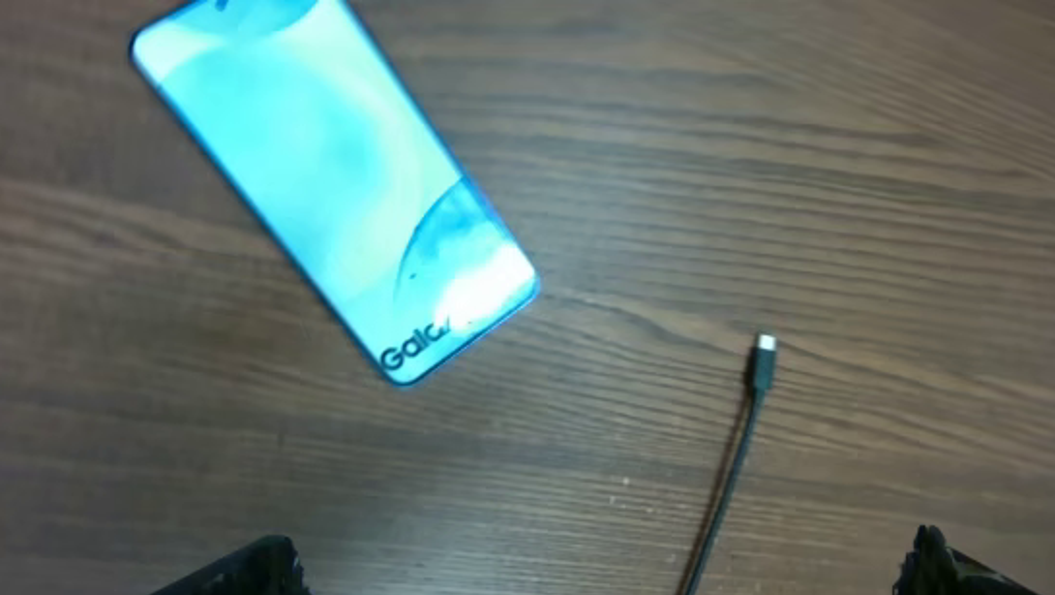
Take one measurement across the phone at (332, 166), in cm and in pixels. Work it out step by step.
Real size ≈ 7.3 cm
Opposite edges: (264, 220), (416, 102)
Size in the image = √((416 - 264)² + (220 - 102)²) = 192 px
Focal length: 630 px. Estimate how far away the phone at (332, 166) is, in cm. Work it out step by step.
Depth = focal length × real size / size in the image = 630 × 7.3 / 192 = 24.0 cm
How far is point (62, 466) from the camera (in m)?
0.231
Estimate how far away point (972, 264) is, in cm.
35.4
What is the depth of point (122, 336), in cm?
23.2
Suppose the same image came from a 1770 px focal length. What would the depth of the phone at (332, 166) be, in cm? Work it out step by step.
Depth = focal length × real size / size in the image = 1770 × 7.3 / 192 = 67.3 cm
